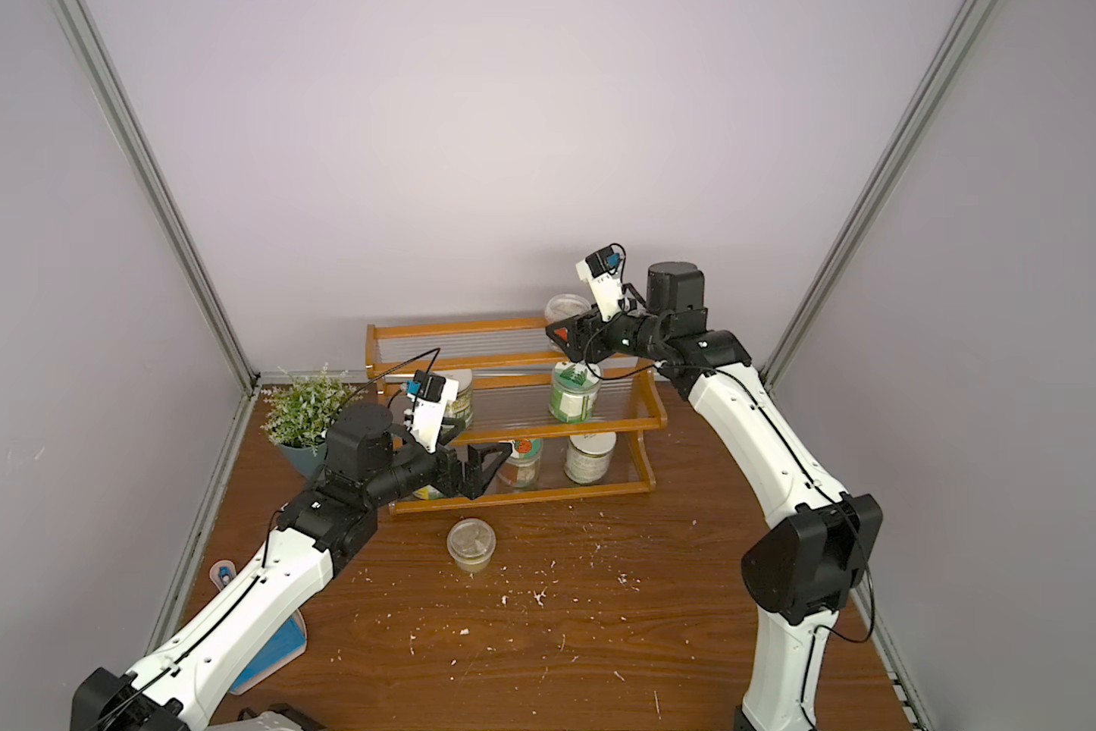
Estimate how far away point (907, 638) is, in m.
0.909
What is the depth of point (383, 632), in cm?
88.0
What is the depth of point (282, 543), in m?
0.530
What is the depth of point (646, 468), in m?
1.034
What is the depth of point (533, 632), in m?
0.877
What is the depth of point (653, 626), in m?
0.874
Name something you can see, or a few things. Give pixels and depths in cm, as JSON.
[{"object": "clear cup yellow seeds", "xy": [471, 541], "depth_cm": 90.8}, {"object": "white lid text jar", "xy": [587, 454], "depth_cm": 97.7}]
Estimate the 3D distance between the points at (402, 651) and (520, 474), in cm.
35.9
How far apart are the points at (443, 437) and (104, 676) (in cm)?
45.1
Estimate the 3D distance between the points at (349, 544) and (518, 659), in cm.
42.8
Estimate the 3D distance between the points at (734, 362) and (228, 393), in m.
1.055
